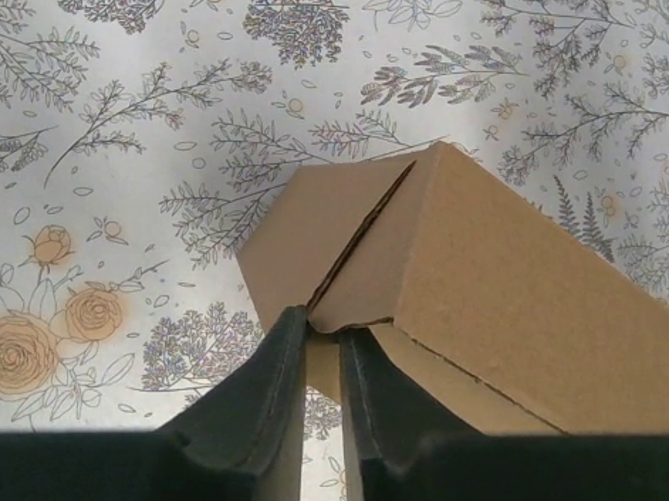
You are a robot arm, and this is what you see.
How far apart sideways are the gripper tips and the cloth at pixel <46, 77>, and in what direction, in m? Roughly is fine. left: 0.14 m
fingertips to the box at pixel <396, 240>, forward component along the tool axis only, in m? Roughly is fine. 0.01 m
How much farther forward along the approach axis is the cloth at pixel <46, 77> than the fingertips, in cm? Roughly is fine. 18 cm
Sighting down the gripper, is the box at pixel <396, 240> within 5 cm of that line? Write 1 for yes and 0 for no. 1
